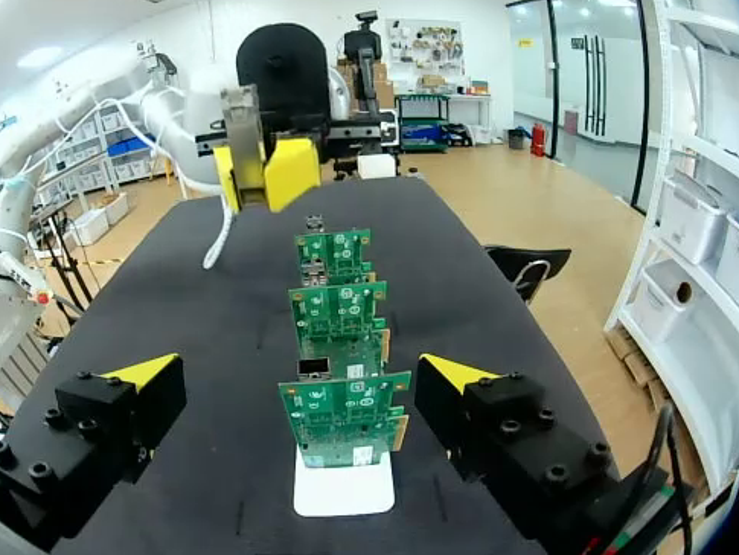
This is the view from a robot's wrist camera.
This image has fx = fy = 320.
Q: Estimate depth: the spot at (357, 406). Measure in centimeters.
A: Around 16.4 cm
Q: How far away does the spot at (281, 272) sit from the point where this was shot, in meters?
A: Around 0.489 m
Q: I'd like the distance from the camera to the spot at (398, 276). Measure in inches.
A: Around 18.6 in
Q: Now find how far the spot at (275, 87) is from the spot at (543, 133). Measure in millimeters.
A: Around 4673 mm
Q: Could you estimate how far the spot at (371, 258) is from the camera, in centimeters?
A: Around 51.2 cm
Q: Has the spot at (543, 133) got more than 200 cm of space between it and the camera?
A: Yes
